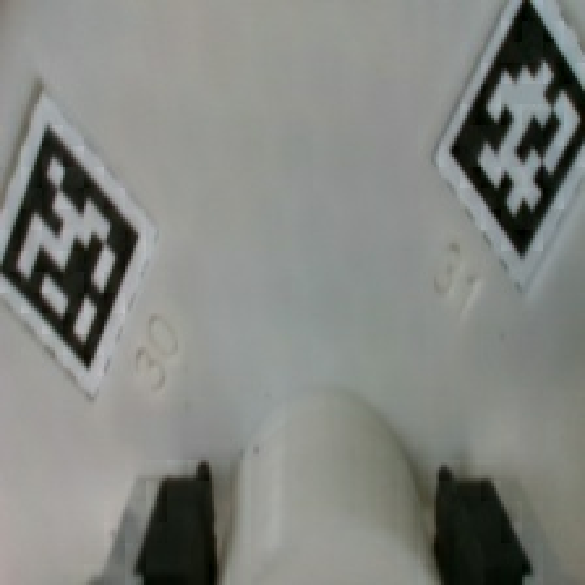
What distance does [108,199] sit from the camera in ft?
0.258

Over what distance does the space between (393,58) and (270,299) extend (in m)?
0.034

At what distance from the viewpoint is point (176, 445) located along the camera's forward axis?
8.7 centimetres

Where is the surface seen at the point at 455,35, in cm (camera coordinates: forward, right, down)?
(7.4, 2.8, -2.5)

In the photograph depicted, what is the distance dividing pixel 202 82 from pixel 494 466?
0.241 ft

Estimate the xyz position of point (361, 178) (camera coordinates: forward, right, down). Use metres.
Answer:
(0.078, 0.012, -0.012)

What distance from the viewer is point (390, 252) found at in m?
0.080

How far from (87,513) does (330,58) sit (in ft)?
0.241

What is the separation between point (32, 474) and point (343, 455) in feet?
0.221

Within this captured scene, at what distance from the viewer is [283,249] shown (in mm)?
80

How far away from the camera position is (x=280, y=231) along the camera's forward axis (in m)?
0.079

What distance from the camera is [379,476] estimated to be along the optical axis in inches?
2.62

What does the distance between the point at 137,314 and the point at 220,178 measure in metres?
0.023

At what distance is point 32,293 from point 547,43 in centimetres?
10.0

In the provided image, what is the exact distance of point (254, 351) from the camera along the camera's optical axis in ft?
0.274

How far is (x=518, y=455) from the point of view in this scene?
3.43 inches

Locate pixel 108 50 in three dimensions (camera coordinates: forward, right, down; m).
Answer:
(0.074, -0.034, -0.024)

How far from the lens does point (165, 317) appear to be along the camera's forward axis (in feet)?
0.270
